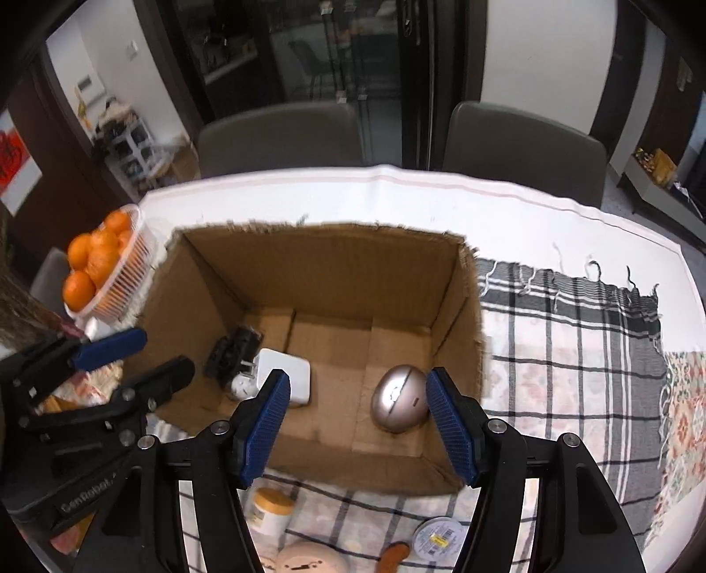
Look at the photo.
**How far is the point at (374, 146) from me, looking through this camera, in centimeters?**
about 133.4 centimeters

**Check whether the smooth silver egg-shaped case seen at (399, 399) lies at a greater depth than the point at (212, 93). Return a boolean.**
false

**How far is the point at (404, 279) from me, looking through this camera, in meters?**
about 0.211 meters

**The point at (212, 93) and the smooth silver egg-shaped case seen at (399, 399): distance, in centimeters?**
about 189.3 centimeters

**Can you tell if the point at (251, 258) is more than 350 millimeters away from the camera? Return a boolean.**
false

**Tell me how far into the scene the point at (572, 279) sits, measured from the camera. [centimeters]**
about 29.7 centimeters

